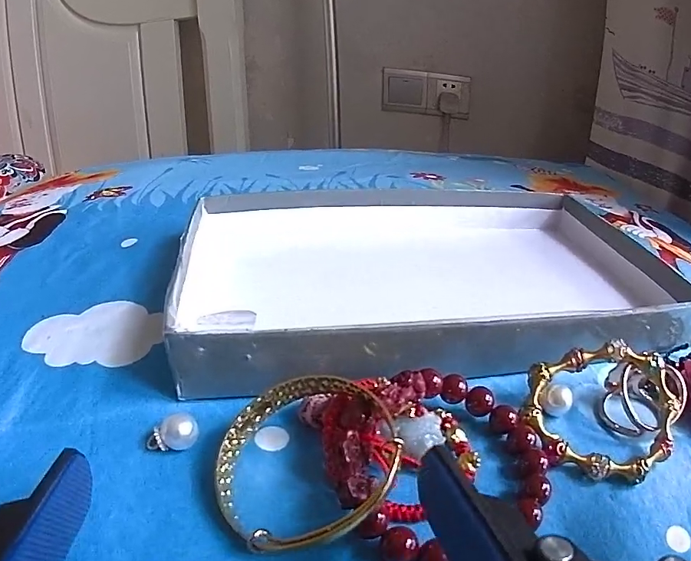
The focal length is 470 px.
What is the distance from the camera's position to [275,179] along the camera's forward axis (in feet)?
1.51

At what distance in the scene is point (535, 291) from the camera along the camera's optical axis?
0.27 meters

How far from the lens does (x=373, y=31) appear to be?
0.82m

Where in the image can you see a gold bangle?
[304, 470]

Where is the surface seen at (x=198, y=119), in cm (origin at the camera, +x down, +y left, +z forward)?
(-32.2, 27.4, 85.7)

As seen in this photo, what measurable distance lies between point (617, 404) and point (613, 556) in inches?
3.30

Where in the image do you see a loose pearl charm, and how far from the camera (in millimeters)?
(177, 432), 150 millimeters

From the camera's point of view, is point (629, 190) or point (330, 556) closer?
point (330, 556)

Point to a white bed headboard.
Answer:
(12, 26)

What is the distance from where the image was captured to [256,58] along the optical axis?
841 millimetres

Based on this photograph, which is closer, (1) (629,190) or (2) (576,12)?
(1) (629,190)

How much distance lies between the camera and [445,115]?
0.89 meters

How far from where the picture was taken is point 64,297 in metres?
0.24

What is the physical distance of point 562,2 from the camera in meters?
0.77

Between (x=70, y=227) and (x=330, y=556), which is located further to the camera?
(x=70, y=227)

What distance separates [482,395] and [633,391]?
9.1 cm

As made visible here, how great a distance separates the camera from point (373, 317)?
23.6 centimetres

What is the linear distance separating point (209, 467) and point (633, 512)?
0.16m

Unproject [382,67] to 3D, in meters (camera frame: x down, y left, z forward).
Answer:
(-0.410, -0.085, 0.852)

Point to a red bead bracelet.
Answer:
(503, 440)

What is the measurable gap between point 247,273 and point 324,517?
162 mm
